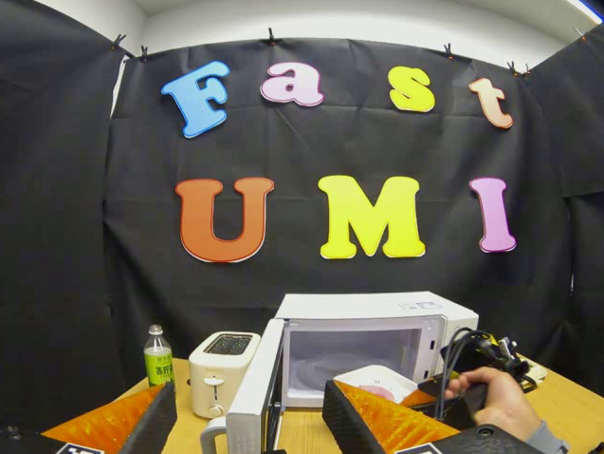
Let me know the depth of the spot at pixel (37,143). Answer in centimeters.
About 59.4 centimetres.

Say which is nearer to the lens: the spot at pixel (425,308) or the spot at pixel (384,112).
The spot at pixel (425,308).

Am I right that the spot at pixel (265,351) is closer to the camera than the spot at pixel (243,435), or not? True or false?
False.

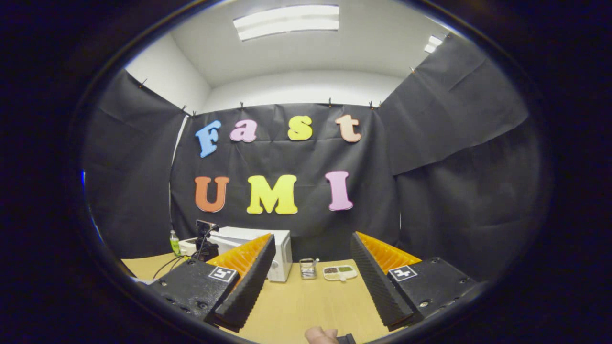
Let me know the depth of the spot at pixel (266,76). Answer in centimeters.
About 173.5 centimetres.

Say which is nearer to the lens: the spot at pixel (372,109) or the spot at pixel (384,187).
The spot at pixel (384,187).

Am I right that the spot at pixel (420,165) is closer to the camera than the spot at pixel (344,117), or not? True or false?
True.

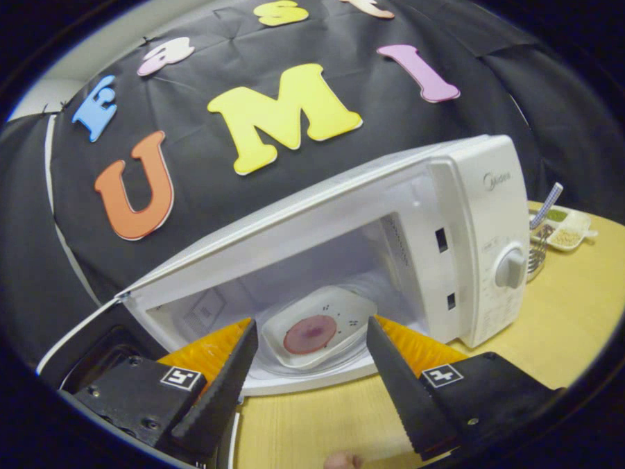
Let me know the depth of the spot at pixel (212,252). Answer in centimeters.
About 15.5 centimetres.

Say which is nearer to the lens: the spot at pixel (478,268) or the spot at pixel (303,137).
The spot at pixel (478,268).

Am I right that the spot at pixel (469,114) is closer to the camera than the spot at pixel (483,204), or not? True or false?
False.

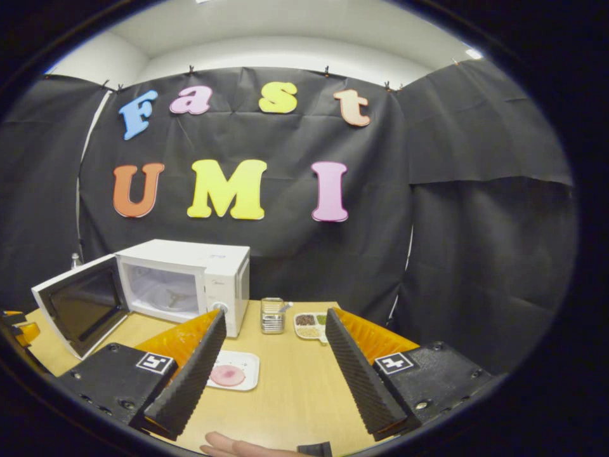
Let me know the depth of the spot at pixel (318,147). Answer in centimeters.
About 87.1 centimetres.

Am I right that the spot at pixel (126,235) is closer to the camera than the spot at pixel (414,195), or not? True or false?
True.

